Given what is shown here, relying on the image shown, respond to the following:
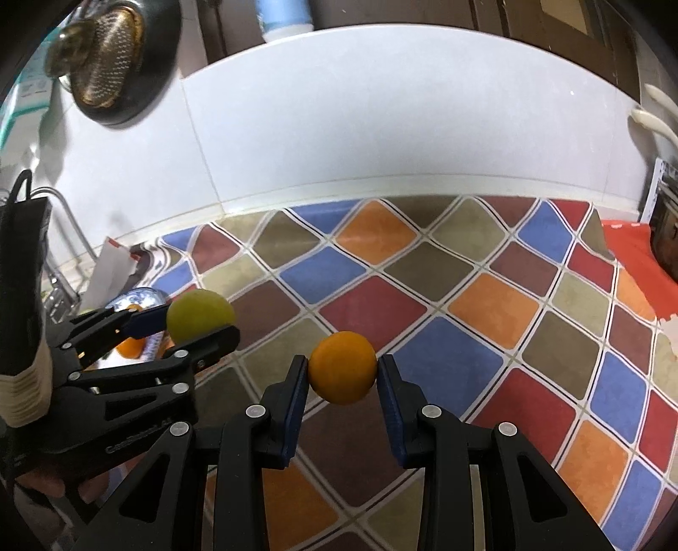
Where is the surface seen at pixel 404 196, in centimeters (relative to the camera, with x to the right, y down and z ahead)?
(6.8, -10.5, 27.2)

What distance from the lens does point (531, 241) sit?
0.817ft

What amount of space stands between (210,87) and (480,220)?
0.352m

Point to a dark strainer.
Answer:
(110, 64)

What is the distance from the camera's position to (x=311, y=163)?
279 mm

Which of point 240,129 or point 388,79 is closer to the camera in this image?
point 388,79

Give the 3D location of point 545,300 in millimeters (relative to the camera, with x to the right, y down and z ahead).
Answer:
(191, 8, 192)

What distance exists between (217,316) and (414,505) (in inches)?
6.61

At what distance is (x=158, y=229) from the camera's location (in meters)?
0.342

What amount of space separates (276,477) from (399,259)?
22.4 cm

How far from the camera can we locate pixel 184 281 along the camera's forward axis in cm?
30.0

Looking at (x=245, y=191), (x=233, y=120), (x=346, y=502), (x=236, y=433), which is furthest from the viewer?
(x=245, y=191)

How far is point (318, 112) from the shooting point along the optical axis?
0.771 ft

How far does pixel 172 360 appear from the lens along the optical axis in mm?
104

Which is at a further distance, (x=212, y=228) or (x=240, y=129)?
(x=212, y=228)

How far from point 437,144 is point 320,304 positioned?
219 mm

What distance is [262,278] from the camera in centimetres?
27.6

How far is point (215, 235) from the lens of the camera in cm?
31.6
